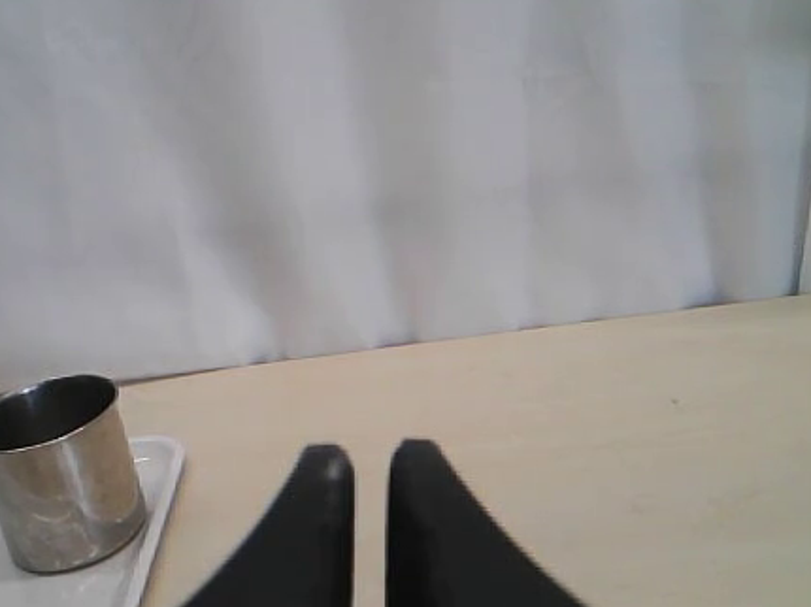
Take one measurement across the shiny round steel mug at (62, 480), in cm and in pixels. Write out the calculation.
Real size ≈ 11.0 cm
Endpoints: (31, 385), (90, 562)
Apparent size = sqrt((90 - 31)^2 + (562 - 385)^2) = 187 px
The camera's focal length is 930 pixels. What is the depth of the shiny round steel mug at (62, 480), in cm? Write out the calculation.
Depth = focal length * real size / apparent size = 930 * 11.0 / 187 = 54.7 cm
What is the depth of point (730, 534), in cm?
47.4
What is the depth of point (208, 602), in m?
0.08
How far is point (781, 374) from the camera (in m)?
0.62
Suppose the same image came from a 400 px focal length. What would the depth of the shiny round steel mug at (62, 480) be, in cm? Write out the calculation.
Depth = focal length * real size / apparent size = 400 * 11.0 / 187 = 23.5 cm
